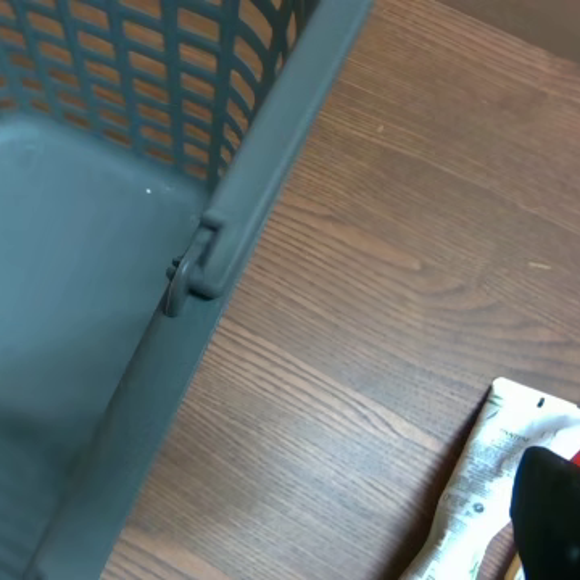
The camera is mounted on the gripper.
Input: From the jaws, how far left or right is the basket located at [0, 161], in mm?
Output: left 187 millimeters
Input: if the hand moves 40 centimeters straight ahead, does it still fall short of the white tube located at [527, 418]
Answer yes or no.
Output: no
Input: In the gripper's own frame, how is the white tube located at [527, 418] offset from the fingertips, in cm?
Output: right 20.9 centimeters / down 16.8 centimeters / forward 22.0 centimeters
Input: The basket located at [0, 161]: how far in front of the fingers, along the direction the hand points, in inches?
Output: about 14.0 inches
